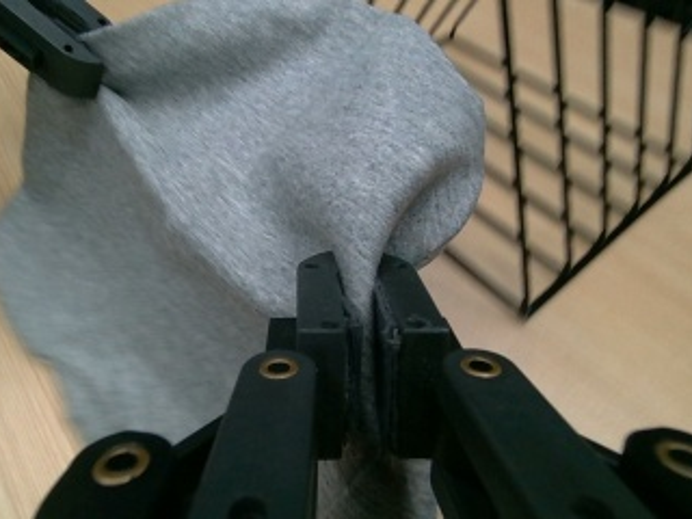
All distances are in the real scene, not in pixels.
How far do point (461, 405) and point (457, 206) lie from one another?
0.086m

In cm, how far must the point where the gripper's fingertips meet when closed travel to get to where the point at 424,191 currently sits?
3.4

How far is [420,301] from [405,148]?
45 mm

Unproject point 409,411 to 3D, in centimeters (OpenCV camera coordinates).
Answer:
(1.1, 2.6, 8.0)

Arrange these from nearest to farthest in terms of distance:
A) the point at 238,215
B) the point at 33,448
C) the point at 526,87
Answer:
the point at 238,215, the point at 33,448, the point at 526,87

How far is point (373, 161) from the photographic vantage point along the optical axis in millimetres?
115

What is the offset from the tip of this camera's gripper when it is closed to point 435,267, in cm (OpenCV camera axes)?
(4.4, -0.3, 13.0)

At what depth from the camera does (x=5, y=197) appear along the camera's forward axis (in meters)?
0.263

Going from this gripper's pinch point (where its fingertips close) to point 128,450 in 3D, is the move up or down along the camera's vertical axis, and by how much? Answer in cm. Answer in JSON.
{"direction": "down", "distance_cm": 1.7}

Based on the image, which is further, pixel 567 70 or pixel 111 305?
pixel 567 70

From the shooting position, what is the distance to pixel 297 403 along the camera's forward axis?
6.2 cm

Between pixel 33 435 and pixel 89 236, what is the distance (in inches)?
3.48

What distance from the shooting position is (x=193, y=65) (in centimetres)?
17.3

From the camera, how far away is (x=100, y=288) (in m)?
0.207

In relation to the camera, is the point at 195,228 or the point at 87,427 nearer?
the point at 195,228

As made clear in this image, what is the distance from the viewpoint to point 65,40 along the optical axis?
163 millimetres

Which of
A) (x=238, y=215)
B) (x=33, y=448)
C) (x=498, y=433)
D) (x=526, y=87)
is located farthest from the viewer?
(x=526, y=87)

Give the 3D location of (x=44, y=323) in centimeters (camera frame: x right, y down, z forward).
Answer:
(-13.9, 3.0, 20.7)

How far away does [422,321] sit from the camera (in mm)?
82

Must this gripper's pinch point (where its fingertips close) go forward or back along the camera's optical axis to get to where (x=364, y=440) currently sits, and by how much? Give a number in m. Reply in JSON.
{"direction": "back", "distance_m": 0.022}

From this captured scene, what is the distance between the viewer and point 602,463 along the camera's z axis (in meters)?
0.053

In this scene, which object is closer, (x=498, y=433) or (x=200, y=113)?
(x=498, y=433)

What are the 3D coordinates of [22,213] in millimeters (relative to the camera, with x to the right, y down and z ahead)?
(-169, -24, 232)

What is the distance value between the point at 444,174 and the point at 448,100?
0.022m

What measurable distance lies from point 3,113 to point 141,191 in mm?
223

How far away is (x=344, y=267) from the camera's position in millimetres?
102

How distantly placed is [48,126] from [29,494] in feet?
0.499
